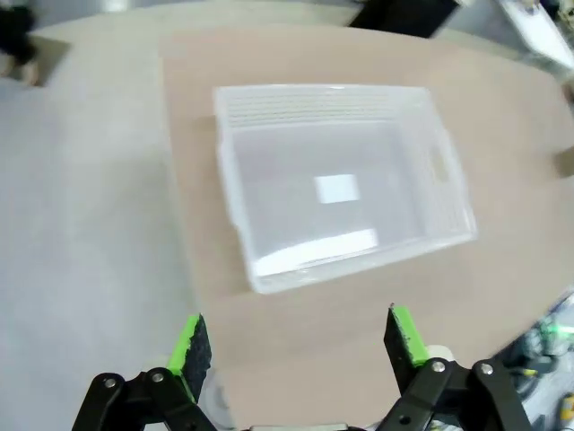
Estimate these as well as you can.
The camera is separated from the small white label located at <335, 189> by 40.9 cm.
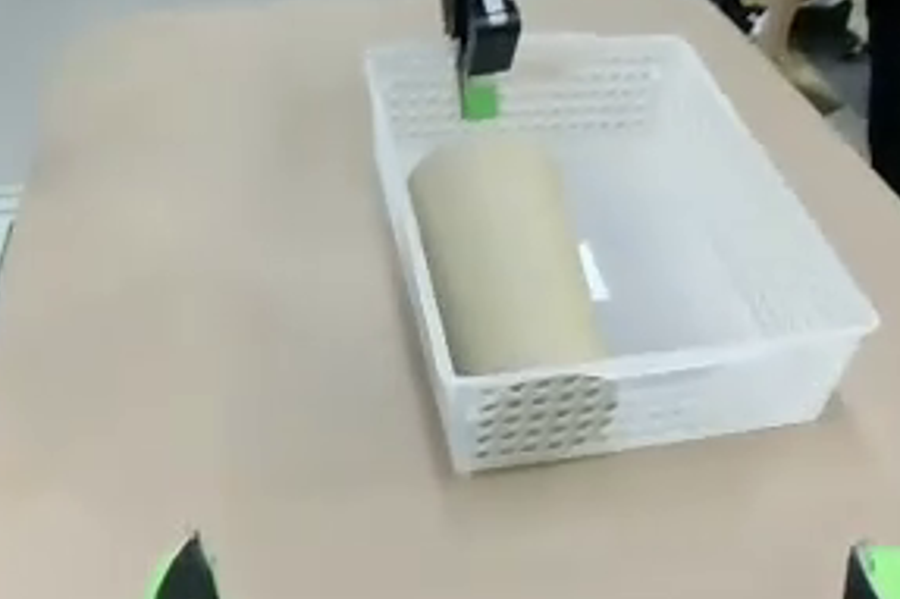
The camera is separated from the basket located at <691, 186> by 73.4 cm.
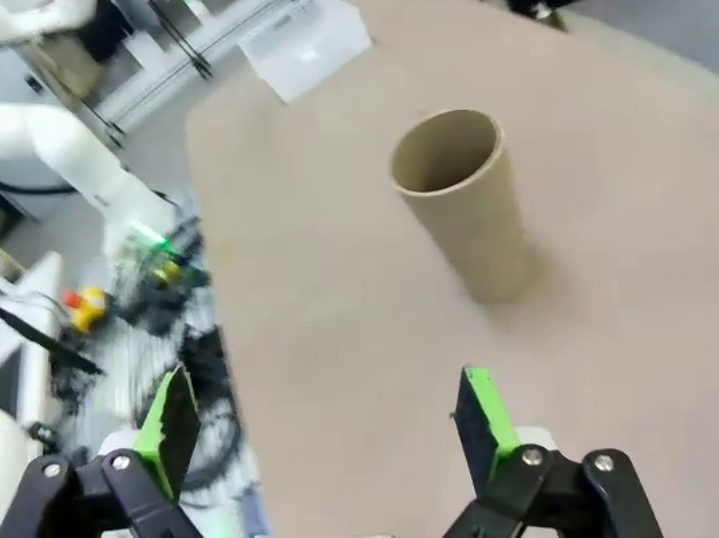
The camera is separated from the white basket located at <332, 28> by 76.8 cm.
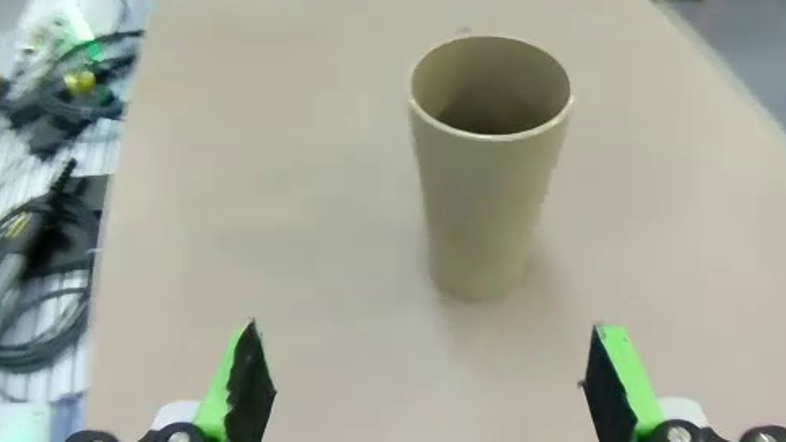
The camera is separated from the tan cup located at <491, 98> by 34.6 cm.
